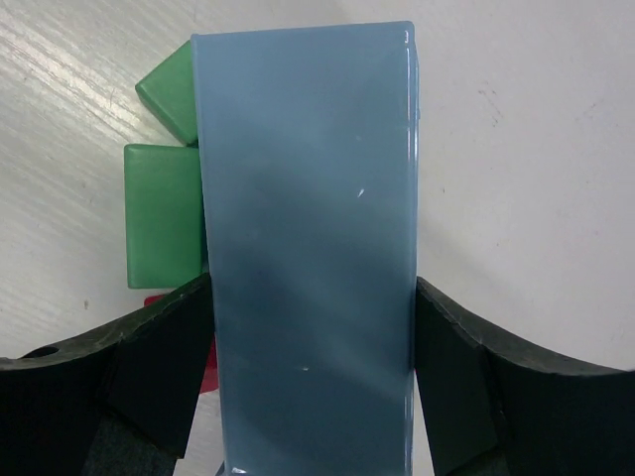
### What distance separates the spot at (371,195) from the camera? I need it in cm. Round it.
It's about 12 centimetres away.

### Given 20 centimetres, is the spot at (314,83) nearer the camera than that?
Yep.

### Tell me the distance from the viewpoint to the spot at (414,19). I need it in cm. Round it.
Around 22 centimetres.

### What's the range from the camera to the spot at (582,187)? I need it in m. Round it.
0.29 metres, roughly.

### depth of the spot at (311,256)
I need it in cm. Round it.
It's about 12 centimetres away.

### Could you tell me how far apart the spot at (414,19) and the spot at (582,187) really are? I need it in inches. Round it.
7 inches

